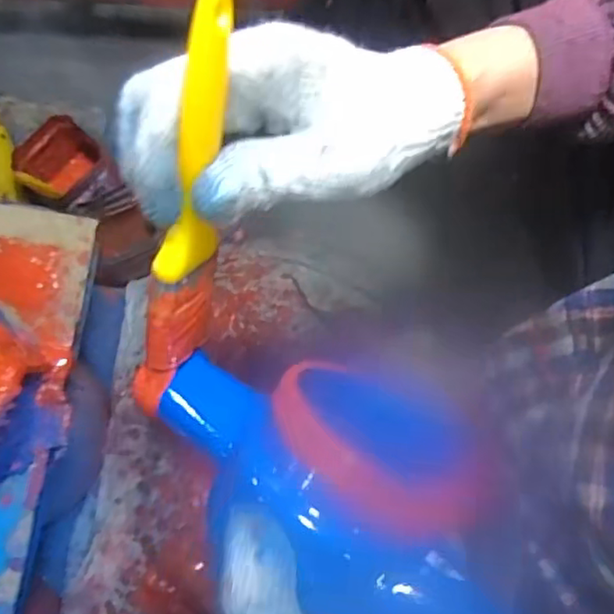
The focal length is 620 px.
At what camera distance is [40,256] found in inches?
19.44

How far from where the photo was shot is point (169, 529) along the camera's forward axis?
2.163 ft

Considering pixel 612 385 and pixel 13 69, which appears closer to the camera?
pixel 612 385

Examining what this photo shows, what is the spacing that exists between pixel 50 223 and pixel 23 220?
0.071ft

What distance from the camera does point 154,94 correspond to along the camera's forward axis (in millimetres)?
231

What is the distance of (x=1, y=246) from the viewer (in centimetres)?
49.4

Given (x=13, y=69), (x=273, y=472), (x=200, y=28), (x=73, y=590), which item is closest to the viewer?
(x=200, y=28)

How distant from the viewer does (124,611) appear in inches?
25.32

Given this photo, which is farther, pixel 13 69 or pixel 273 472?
pixel 13 69

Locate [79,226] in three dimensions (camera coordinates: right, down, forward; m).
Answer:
(-0.181, -0.064, 0.498)

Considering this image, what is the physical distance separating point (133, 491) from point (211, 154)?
522mm

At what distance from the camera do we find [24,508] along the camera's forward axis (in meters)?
0.46

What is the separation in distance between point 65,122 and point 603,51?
57.9cm

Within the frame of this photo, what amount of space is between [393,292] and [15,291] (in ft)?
1.26

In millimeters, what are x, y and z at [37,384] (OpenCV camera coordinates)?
(-202, 58, 466)

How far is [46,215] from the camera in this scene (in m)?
0.50

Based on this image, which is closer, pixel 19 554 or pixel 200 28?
pixel 200 28

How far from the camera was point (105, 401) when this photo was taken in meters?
0.69

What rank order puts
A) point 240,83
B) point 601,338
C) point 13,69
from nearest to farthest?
point 240,83 → point 601,338 → point 13,69

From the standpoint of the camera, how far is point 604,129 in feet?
1.01

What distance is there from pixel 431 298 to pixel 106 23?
55.0cm

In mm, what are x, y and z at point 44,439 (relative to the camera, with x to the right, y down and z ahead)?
(-197, 100, 466)
